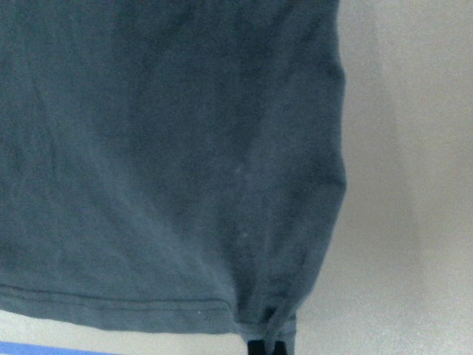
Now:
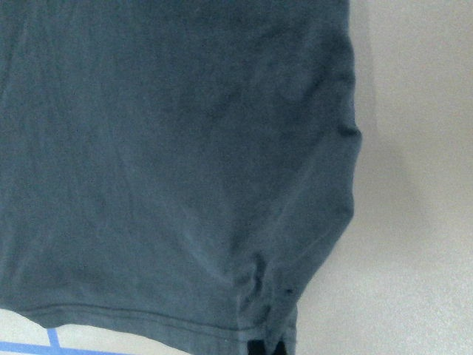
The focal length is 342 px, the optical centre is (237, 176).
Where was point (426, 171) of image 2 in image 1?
[421, 126]
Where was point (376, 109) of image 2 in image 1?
[365, 44]
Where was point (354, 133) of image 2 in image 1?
[336, 71]
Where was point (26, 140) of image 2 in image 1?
out of view
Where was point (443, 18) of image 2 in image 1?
out of view
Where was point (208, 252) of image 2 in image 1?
[147, 221]
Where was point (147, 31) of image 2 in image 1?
out of view
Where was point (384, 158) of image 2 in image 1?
[371, 107]
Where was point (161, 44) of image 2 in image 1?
out of view
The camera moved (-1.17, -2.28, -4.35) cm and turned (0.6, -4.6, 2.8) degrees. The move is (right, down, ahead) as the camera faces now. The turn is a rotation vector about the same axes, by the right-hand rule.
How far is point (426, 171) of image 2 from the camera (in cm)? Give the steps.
Match in image 1: (421, 126)
Lens distortion: small
With the camera's turn undone = (421, 126) rotated by (-0.6, 4.6, -2.8) degrees = (455, 117)
Disparity in y = 117 - 171 = -54 px
Pixels from centre = 117 - 176 = -59 px
Depth = (focal length · move down - pixels from centre · move ahead) / disparity = (342 · (-2.28) - (-59) · (-4.35)) / (-54) = (-779.76 - 256.65) / (-54) = -1036.41 / (-54) = 19.2 cm
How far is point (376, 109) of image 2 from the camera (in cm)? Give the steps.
Match in image 1: (365, 44)
Lens distortion: small
With the camera's turn undone = (365, 44) rotated by (-0.6, 4.6, -2.8) degrees = (390, 37)
Disparity in y = 37 - 109 = -72 px
Pixels from centre = 37 - 176 = -139 px
Depth = (focal length · move down - pixels from centre · move ahead) / disparity = (342 · (-2.28) - (-139) · (-4.35)) / (-72) = (-779.76 - 604.65) / (-72) = -1384.41 / (-72) = 19.2 cm
